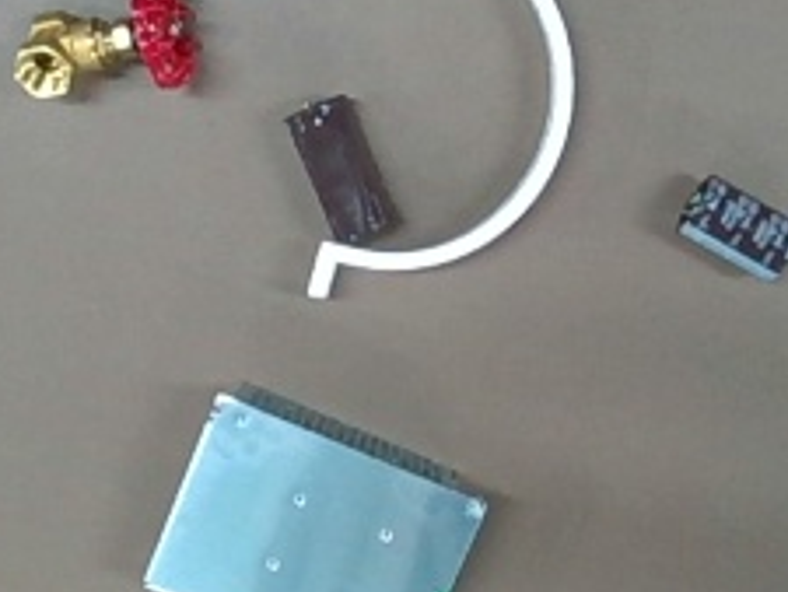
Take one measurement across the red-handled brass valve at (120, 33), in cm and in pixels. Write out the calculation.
Actual size ≈ 7.4 cm
Opposite edges: (27, 39), (191, 29)
Size in the image = √((191 − 27)² + (39 − 29)²) = 164 px
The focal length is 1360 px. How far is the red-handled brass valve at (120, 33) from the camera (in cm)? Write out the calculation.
Distance = focal length × actual size ÷ size in the image = 1360 × 7.4 ÷ 164 = 61.4 cm
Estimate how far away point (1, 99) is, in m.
0.626
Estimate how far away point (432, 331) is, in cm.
63.3
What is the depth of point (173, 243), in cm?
63.3
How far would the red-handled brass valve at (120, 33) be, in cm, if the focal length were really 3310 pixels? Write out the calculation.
Distance = focal length × actual size ÷ size in the image = 3310 × 7.4 ÷ 164 = 149.4 cm
